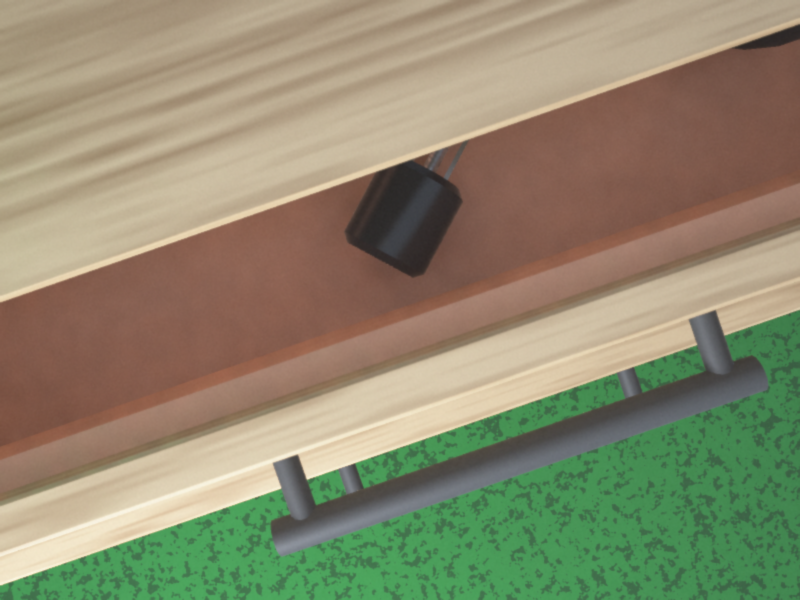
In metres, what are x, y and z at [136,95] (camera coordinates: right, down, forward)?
(-0.056, -0.043, 0.165)

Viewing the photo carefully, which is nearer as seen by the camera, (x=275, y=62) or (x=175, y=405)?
(x=275, y=62)

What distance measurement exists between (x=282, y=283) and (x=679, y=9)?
6.28 inches

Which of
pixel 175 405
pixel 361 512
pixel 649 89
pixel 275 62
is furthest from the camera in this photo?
pixel 649 89

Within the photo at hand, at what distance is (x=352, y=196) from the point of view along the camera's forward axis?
0.28 metres

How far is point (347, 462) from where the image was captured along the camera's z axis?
0.29m

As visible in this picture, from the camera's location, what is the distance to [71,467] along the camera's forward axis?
19.7 centimetres

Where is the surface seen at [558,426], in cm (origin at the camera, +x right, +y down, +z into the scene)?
(4.6, 3.7, 22.6)

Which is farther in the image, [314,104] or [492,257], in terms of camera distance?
[492,257]

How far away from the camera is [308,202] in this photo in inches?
10.82

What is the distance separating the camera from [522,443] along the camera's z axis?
225 mm

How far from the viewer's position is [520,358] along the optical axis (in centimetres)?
17.8

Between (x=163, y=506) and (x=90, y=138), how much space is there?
17.0 centimetres

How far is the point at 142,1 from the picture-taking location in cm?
16.5

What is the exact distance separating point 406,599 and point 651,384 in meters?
0.21

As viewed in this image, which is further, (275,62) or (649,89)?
(649,89)

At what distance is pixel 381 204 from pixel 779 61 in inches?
5.97

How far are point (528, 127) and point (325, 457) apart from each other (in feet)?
0.46

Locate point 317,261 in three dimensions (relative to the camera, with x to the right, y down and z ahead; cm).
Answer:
(-2.9, -1.4, 27.6)

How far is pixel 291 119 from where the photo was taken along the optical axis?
6.52 inches

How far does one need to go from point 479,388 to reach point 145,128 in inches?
3.64

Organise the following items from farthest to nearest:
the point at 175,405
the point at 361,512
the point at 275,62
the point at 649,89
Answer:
the point at 649,89
the point at 361,512
the point at 175,405
the point at 275,62

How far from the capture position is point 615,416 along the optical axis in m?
0.22
